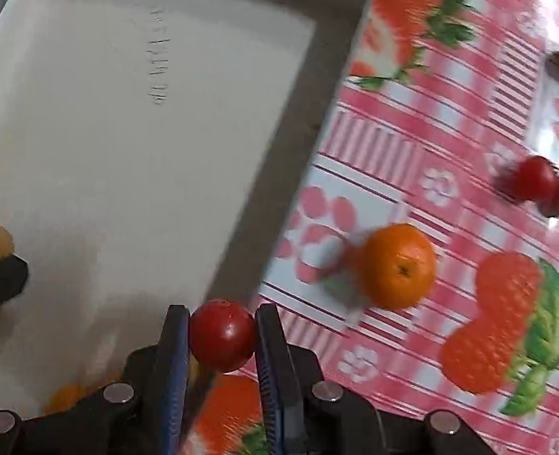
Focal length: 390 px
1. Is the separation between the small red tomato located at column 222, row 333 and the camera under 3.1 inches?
No
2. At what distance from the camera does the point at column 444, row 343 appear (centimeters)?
18.1 centimeters
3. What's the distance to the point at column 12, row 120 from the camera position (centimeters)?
19.7 centimeters
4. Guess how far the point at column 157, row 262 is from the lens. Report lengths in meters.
0.189 meters
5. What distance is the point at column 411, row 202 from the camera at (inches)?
7.3 inches
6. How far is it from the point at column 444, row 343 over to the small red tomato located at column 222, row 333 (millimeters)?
129 millimeters
